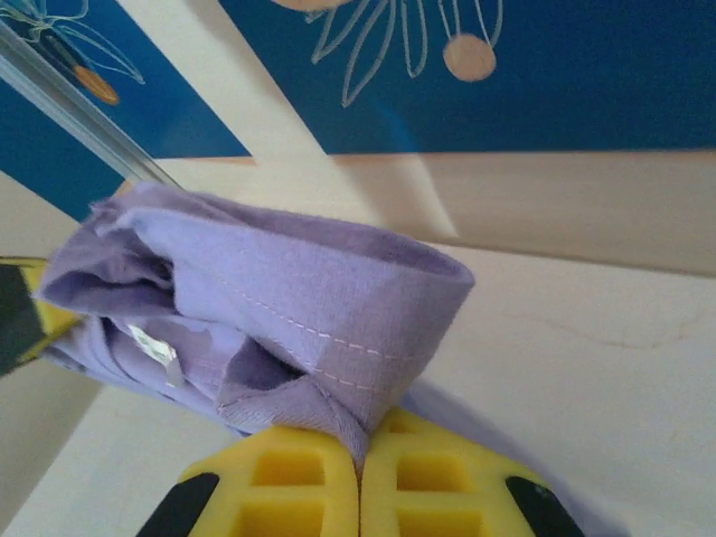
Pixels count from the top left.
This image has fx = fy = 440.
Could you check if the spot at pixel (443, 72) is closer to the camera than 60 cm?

Yes.

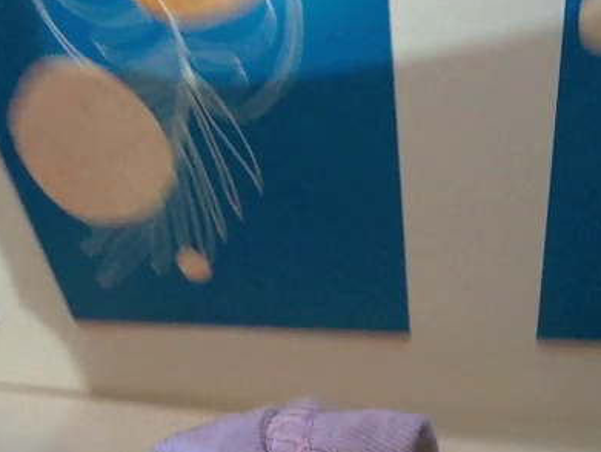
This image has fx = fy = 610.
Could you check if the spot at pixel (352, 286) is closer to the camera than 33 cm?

No.

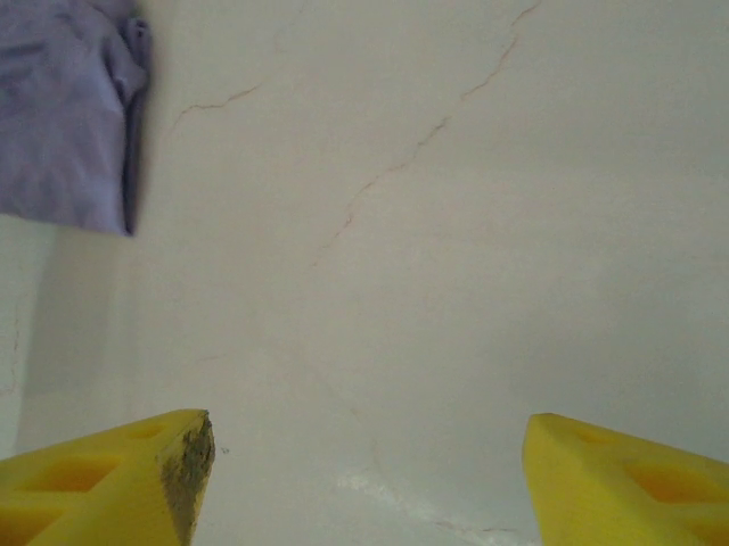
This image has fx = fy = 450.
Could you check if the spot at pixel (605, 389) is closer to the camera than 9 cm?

No.

